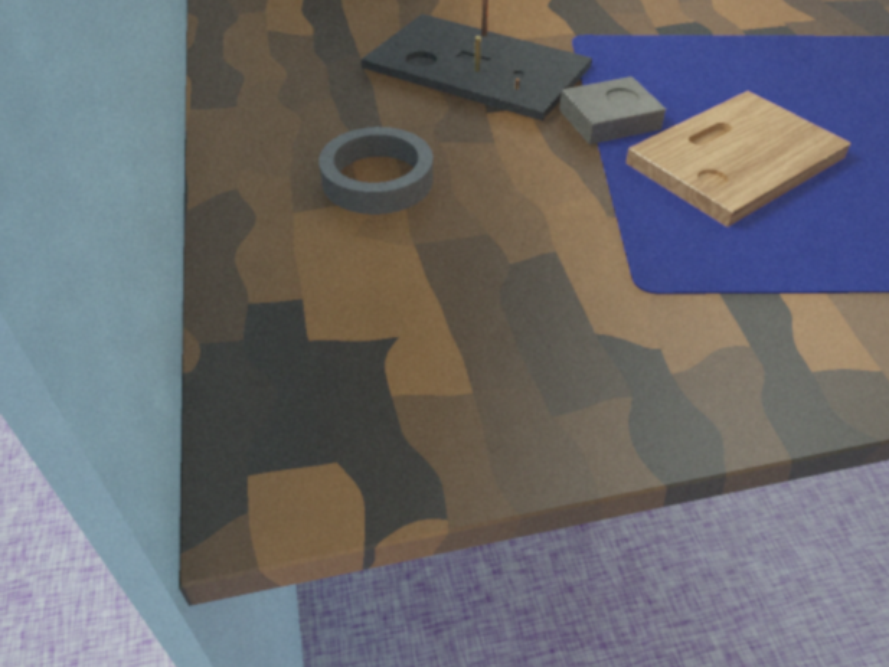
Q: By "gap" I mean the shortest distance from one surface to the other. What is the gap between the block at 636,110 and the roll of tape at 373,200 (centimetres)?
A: 15.8
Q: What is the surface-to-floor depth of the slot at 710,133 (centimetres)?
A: 0.9
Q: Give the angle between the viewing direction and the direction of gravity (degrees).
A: 44
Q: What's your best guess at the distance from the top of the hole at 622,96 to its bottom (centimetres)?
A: 0.4
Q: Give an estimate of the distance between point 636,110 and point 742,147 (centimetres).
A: 10.7
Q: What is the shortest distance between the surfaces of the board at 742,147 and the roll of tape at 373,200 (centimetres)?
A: 18.2
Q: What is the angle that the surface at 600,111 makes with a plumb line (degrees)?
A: 90
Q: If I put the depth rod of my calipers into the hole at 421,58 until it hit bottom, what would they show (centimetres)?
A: 0.7
